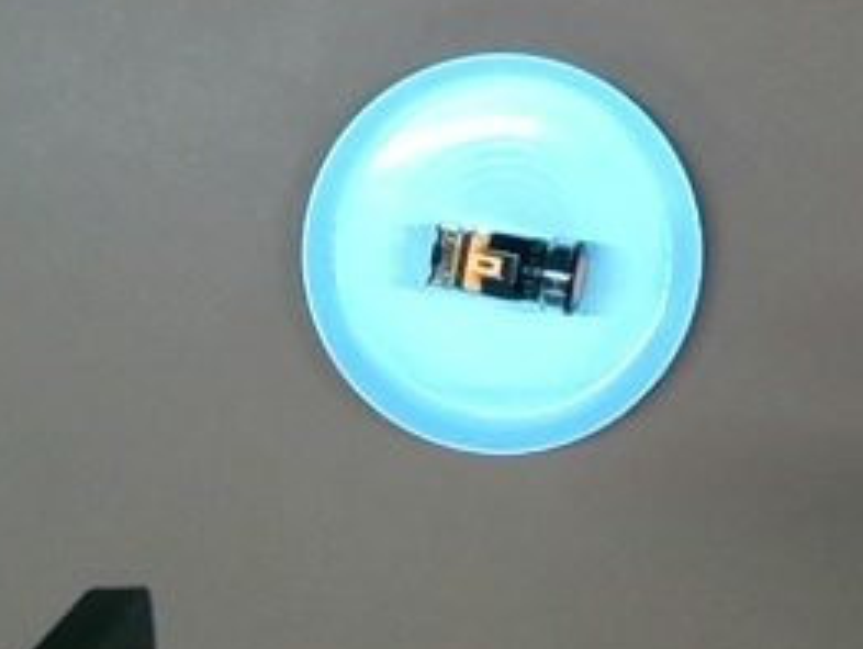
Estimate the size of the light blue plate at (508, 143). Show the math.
Actual size: about 18.5 cm
Opposite edges: (502, 57), (502, 452)
Size in the image = 452 - 57 = 395 px
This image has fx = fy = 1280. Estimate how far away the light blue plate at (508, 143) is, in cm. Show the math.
Distance = focal length * actual size / size in the image = 1280 * 18.5 / 395 = 59.9 cm
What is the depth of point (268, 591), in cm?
61.4
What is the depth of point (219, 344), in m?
0.617
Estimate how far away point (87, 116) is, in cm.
62.1
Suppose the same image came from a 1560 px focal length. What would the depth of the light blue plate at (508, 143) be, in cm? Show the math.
Distance = focal length * actual size / size in the image = 1560 * 18.5 / 395 = 73.1 cm
